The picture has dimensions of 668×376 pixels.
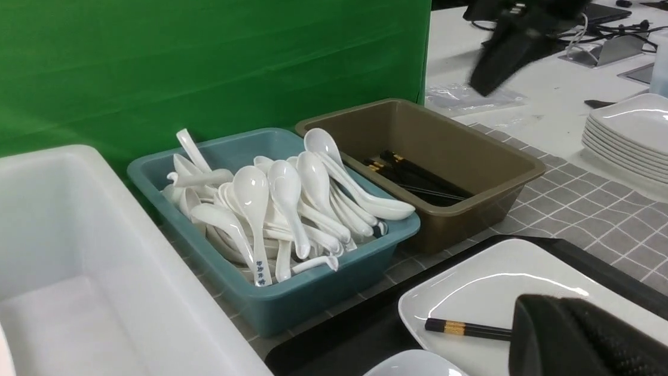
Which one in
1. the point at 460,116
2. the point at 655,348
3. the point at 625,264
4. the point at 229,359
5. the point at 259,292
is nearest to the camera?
the point at 655,348

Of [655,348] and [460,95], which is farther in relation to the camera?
[460,95]

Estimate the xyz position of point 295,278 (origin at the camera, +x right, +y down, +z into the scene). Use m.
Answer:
(-0.036, 0.085, 0.508)

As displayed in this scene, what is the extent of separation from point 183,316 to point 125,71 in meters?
0.37

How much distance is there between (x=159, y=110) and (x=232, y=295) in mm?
285

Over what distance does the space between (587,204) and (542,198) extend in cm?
6.6

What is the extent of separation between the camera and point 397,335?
1.838ft

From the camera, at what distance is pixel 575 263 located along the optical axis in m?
0.65

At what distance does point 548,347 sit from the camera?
0.09 m

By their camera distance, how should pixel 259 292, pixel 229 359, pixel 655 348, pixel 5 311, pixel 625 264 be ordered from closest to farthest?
pixel 655 348
pixel 229 359
pixel 259 292
pixel 5 311
pixel 625 264

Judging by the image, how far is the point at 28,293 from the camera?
60.1 cm

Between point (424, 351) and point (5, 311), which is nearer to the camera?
point (424, 351)

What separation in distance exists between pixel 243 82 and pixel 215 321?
0.45 m

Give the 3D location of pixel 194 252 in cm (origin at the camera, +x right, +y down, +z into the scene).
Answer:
(-13.9, 6.5, 54.5)

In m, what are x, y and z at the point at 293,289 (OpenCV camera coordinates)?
(-0.037, 0.093, 0.496)

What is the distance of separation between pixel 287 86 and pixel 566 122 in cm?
64.3

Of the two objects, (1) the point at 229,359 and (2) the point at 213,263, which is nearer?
(1) the point at 229,359

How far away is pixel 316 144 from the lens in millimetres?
698

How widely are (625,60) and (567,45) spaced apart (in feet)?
0.56

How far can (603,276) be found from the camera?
2.061ft

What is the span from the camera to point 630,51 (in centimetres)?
160.2

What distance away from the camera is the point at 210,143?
29.43 inches

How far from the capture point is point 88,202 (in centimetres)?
55.9
